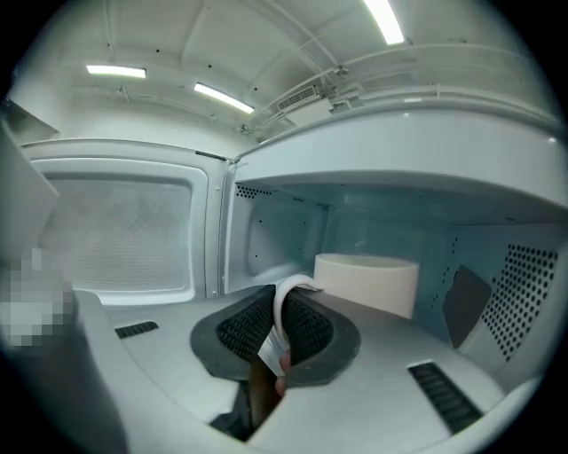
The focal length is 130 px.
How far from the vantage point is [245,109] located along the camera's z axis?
2143 mm

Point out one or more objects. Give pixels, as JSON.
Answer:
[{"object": "white ceramic cup", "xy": [368, 282]}]

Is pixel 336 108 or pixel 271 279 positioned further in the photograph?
pixel 336 108

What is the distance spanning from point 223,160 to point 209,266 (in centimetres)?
14.7

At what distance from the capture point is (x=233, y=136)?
337.9 cm

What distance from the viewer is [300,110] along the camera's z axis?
6.739 ft

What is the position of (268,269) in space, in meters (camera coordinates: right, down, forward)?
(-0.025, 0.091, 0.256)

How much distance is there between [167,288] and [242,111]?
3.885m

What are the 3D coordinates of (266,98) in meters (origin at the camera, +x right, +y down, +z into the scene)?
(-0.322, -2.746, 2.332)

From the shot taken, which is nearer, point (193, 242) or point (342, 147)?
point (342, 147)

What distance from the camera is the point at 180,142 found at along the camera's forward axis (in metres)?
2.524

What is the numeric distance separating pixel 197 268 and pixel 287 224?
0.580 ft

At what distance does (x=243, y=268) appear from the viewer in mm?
207

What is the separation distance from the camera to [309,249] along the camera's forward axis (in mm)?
332

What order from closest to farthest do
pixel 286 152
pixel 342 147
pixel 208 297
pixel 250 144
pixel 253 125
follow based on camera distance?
pixel 342 147 < pixel 286 152 < pixel 208 297 < pixel 253 125 < pixel 250 144

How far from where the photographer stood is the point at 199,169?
14.2 centimetres

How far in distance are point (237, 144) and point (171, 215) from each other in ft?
13.858

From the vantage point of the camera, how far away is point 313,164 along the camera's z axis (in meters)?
0.078
